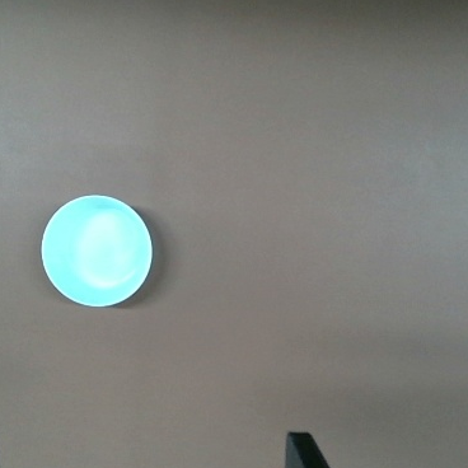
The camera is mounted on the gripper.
can u tell if the blue bowl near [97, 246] is left or right of gripper
Left.
In the camera's picture, would you move the gripper up or down to point at the blue bowl?
Up.
